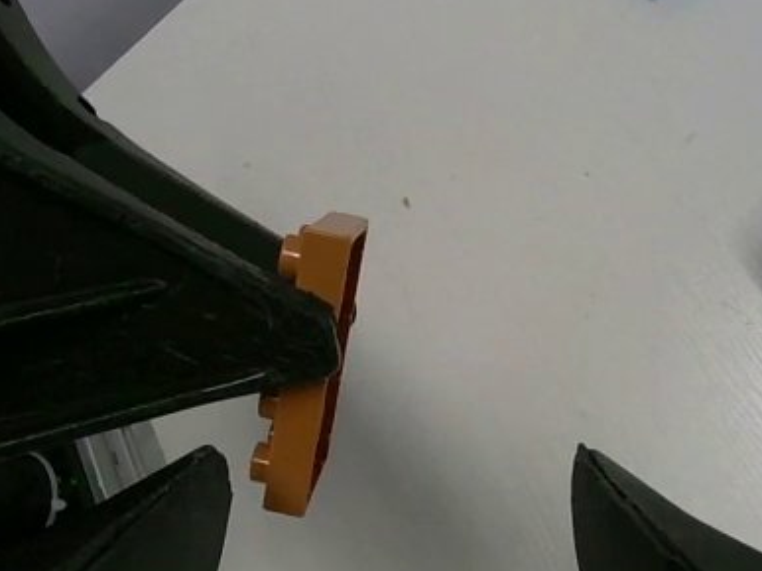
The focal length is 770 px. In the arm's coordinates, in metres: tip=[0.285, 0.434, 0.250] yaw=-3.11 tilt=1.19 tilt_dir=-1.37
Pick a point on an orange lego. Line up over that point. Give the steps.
Orange lego: pixel (319, 260)
Going straight down, the gripper lands at: (613, 542)
Error right in the image ≈ -0.013 m
Error up in the image ≈ 0.040 m
Image right, in the arm's axes = (cos(yaw), sin(yaw)) = (cos(-3.11), sin(-3.11)) = (-1.000, -0.032)
Image up, in the arm's axes = (-sin(yaw), cos(yaw)) = (0.032, -1.000)
Move = error right × image right + error up × image up = -0.013 × (-1.000, -0.032) + 0.040 × (0.032, -1.000) = (0.014, -0.040) m
Target = tip + move = (0.285, 0.434) + (0.014, -0.040) = (0.299, 0.394) m
Length of the move = √(0.014² + (-0.040)²) = 0.042 m
Lined up before moving (within 0.02 m)? 0.042 ≥ 0.02, so no
